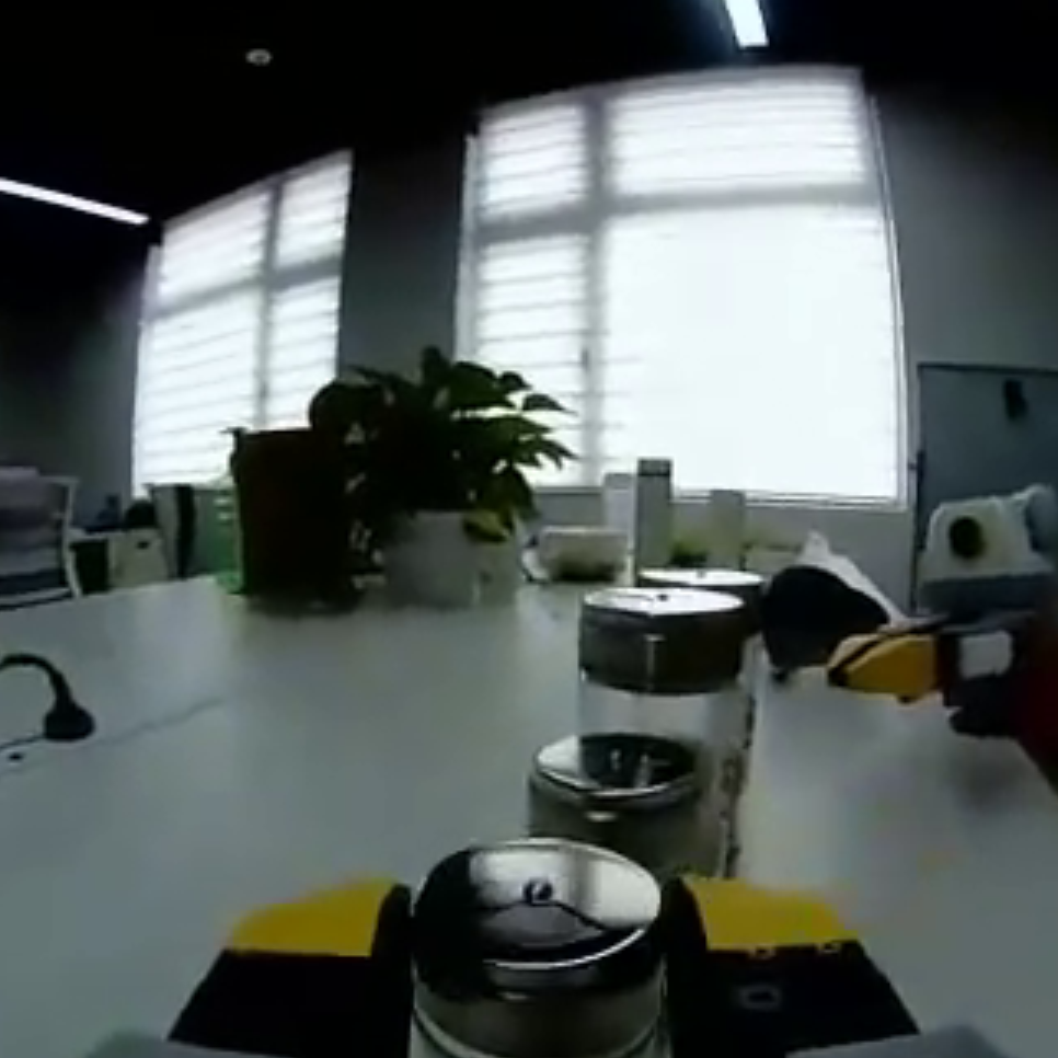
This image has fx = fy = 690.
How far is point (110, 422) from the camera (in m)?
3.682
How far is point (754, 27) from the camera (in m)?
1.757
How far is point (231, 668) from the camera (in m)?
0.588
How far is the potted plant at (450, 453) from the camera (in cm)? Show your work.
Actual size ≈ 35.5 cm
Edge pixels: (419, 368), (500, 587)
Apparent size = √((500 - 419)² + (587 - 368)²) = 233 px
Distance from the camera = focal length × actual size / apparent size = 690 × 35.5 / 233 = 105.1 cm
